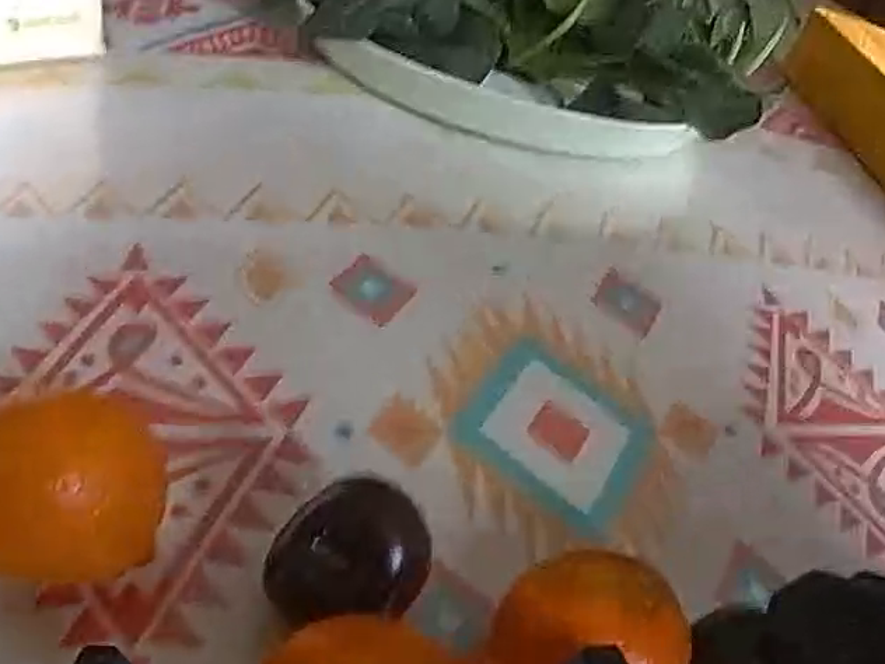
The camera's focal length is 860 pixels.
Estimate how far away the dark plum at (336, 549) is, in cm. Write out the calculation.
Actual size ≈ 2.6 cm
Edges: (265, 557), (432, 540)
Size in pixels = √((432 − 265)² + (557 − 540)²) = 168 px
Distance from the camera = focal length × actual size ÷ size in pixels = 860 × 2.6 ÷ 168 = 13.3 cm
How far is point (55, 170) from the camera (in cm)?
21.6
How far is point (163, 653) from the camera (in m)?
0.139
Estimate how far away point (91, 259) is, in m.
0.196
